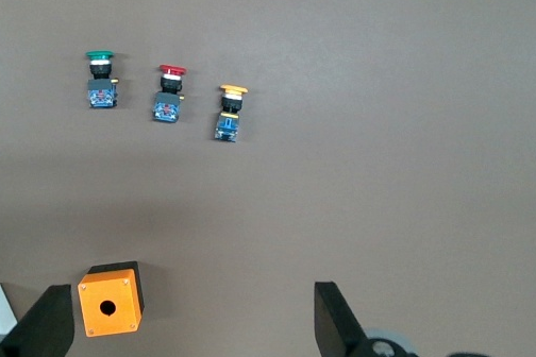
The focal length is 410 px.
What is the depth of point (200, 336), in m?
0.640
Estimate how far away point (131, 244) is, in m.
0.623
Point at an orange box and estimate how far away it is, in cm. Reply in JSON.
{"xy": [110, 292], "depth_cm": 56.6}
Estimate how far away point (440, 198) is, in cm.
62.4
